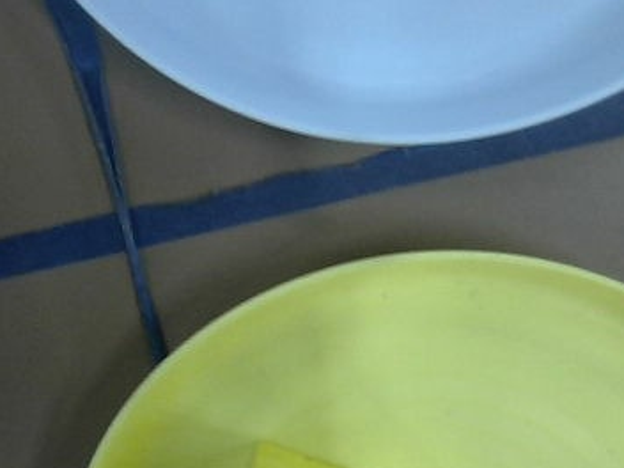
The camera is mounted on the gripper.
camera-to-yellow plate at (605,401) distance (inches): 8
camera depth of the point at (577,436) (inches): 8
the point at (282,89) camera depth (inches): 7
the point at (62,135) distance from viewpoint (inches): 8
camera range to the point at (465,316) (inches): 8
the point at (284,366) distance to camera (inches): 8
